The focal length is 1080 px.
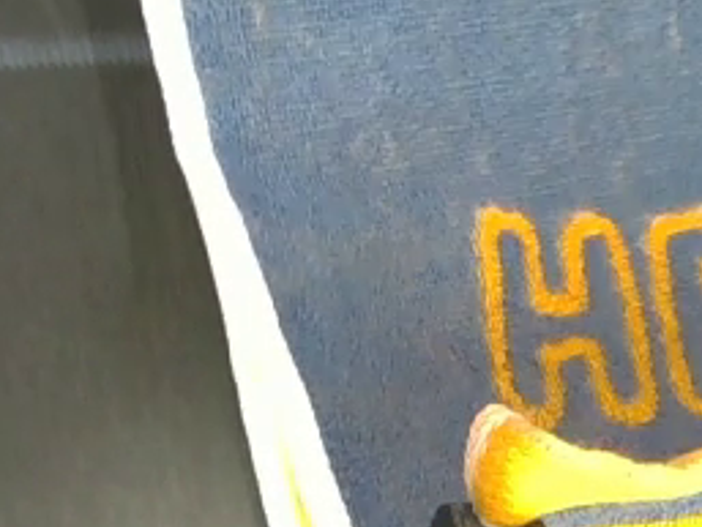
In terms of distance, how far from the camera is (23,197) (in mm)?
219

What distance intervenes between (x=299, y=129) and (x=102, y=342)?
0.196 feet

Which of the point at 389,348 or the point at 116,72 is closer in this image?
the point at 389,348

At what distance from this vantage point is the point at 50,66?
219 mm

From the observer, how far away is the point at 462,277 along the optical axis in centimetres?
20.2

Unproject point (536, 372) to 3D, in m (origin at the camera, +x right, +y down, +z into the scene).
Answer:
(0.034, 0.020, 0.196)

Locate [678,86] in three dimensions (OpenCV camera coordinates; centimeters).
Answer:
(6.8, -3.7, 22.2)

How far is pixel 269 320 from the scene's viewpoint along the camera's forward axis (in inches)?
7.64

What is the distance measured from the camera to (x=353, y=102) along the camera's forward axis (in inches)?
8.12

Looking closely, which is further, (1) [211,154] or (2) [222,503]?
(2) [222,503]

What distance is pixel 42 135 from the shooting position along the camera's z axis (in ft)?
0.720

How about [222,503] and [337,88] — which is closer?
[337,88]

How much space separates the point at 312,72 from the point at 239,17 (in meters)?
0.016

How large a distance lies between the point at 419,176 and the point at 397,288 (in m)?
0.023

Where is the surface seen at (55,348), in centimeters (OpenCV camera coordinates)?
(-5.7, 1.7, 22.1)

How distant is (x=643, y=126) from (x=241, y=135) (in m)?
0.081

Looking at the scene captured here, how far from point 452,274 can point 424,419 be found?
0.096 ft

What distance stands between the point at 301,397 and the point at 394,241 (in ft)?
0.114

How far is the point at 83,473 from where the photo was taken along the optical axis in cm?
22.2

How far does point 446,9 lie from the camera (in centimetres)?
21.0

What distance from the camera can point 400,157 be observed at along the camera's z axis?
0.207 m
